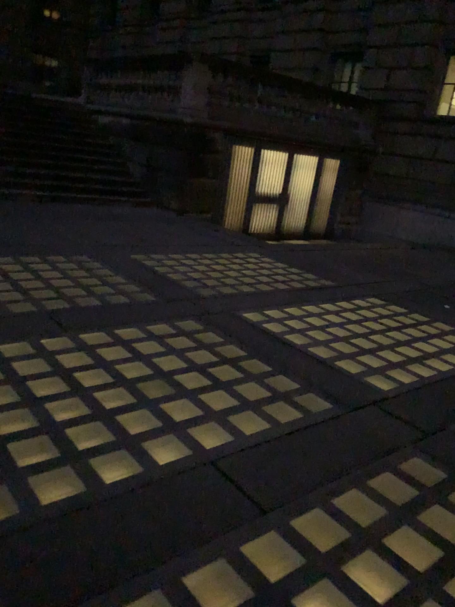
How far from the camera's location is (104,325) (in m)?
3.80

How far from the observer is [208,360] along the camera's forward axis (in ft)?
11.5

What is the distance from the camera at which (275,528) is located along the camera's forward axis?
2006 mm

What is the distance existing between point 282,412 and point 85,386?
1150 millimetres

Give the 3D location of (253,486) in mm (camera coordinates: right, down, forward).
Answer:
(121, 847, 2246)

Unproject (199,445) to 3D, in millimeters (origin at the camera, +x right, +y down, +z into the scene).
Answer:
(-137, 738, 2486)

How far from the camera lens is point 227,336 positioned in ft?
13.1

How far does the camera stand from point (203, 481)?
2.23m

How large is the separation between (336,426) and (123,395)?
1.23m

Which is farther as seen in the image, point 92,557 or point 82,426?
point 82,426

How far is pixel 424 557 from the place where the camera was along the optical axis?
78.5 inches

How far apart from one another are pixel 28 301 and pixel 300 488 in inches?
108

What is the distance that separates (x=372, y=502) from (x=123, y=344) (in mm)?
1970

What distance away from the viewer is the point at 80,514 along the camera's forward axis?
1917mm

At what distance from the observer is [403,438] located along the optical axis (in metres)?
2.84

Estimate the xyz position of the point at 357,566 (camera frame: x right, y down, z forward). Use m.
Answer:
(0.50, 1.02, 1.89)

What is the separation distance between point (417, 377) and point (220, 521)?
2266 mm

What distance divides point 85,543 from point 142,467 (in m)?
0.50

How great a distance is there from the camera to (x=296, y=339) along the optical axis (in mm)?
4164
